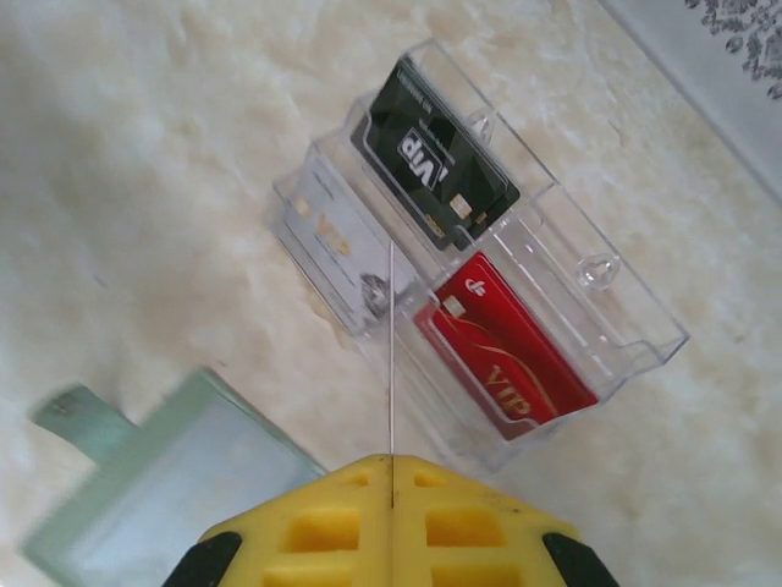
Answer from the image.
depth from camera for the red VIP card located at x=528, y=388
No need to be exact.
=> 24 cm
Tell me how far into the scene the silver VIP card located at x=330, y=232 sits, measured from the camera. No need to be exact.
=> 27 cm
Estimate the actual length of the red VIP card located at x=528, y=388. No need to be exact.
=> 9 cm
